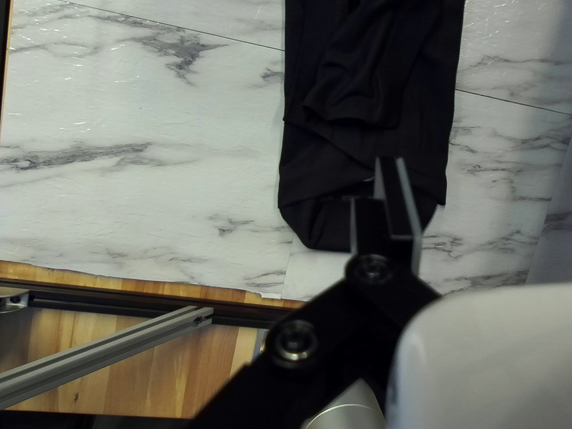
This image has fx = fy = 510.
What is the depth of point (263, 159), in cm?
55.5
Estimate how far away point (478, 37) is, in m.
0.569
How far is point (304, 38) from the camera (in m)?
0.512
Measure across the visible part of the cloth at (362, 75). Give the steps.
Physical size ≈ 18.6 cm
Edges: (285, 75), (455, 77)
Apparent size = √((455 − 285)² + (77 − 75)²) = 170 px
